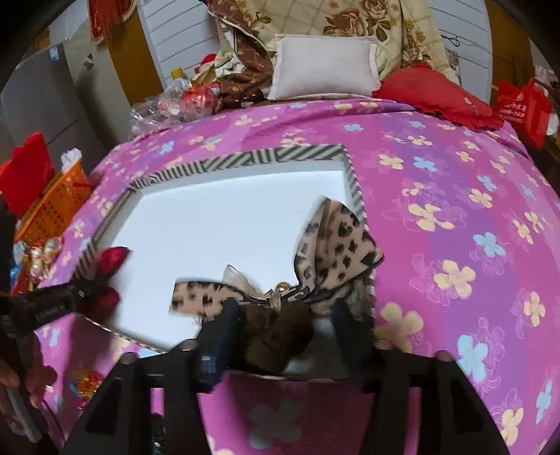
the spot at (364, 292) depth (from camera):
4.6 in
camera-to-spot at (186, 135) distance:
18.9 in
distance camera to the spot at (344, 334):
3.4 in
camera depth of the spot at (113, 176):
17.9 in
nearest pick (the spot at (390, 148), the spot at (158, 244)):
the spot at (158, 244)
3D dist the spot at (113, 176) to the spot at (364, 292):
26.3 in
